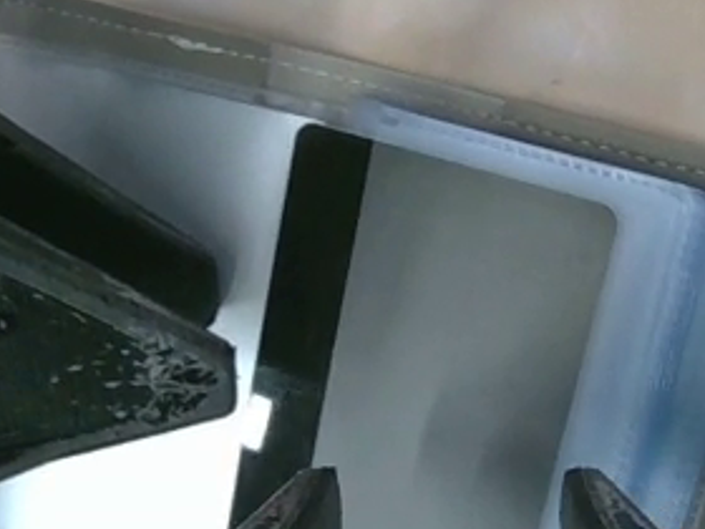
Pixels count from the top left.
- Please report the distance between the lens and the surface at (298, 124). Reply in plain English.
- Roughly 17.6 centimetres from the viewpoint.
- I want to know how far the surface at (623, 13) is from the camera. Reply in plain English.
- Approximately 15.7 centimetres.
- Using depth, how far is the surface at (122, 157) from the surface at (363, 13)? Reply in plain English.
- Approximately 4.9 centimetres.
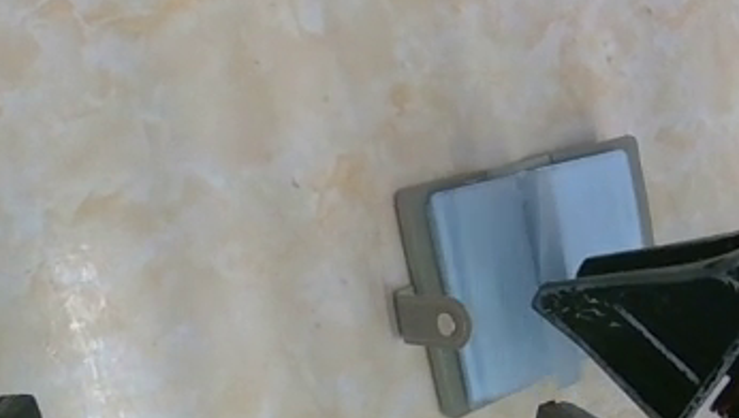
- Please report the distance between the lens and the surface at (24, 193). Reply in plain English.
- Roughly 30.3 centimetres from the viewpoint.
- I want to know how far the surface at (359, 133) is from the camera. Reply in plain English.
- Approximately 40.2 centimetres.
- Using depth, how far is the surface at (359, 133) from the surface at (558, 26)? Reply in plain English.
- Approximately 15.2 centimetres.
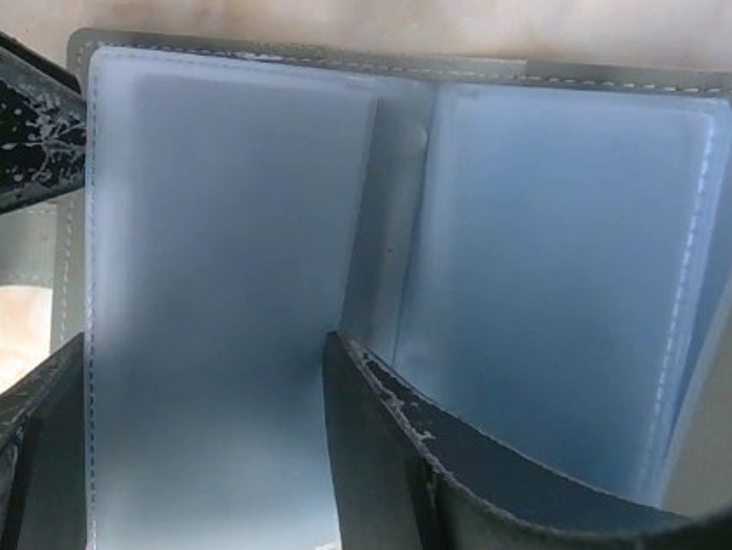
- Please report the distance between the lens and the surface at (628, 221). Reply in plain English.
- Roughly 11.2 centimetres from the viewpoint.
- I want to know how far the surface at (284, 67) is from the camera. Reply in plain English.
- Approximately 13.6 centimetres.
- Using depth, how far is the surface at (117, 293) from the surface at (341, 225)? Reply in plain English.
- Approximately 4.3 centimetres.
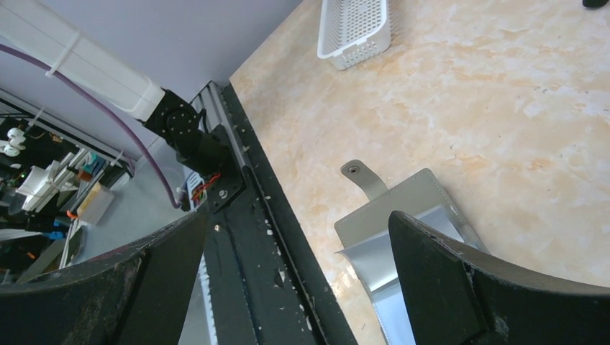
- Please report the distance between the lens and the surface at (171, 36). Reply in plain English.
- Roughly 66.4 centimetres from the viewpoint.
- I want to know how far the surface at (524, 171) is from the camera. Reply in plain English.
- Approximately 25.0 centimetres.
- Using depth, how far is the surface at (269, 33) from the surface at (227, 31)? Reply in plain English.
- Approximately 9.9 centimetres.
